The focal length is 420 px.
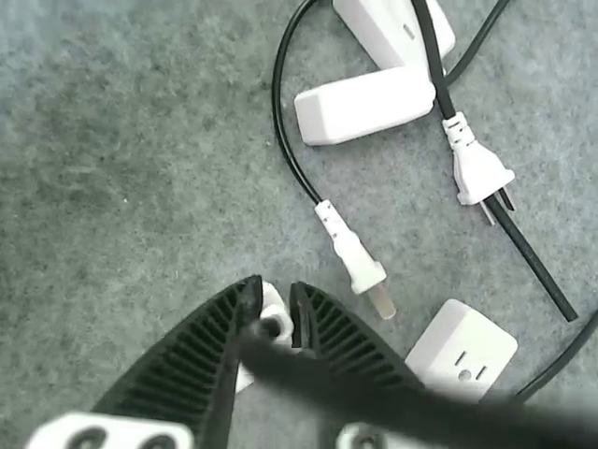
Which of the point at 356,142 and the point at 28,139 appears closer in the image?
the point at 28,139

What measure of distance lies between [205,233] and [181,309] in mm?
31

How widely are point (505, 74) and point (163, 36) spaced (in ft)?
0.524

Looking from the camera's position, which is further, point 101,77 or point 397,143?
point 397,143

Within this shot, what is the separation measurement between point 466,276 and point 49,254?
0.177 m

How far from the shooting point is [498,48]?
20.6 centimetres

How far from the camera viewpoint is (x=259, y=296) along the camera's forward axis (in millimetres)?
126

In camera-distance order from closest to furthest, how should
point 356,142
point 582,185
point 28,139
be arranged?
point 28,139 → point 356,142 → point 582,185

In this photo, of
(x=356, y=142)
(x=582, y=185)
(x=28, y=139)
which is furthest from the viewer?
(x=582, y=185)

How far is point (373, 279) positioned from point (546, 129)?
0.414 ft

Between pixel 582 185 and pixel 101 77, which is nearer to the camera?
pixel 101 77

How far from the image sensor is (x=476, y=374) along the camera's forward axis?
0.574 feet

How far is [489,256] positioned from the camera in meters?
0.204

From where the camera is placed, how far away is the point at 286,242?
0.178 metres

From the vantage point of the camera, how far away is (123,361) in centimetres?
16.1

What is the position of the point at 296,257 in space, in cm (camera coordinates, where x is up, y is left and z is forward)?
(-1.6, -0.1, 17.9)

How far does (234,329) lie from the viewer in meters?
0.109

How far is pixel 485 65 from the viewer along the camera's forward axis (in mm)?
204

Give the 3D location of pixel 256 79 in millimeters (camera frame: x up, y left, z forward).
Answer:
(58, 16, 176)

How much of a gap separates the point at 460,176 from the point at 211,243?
0.372ft

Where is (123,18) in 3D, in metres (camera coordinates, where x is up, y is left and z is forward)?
(0.076, 0.065, 0.161)

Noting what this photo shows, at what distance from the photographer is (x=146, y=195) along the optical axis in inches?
6.44

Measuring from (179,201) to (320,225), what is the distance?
59 mm
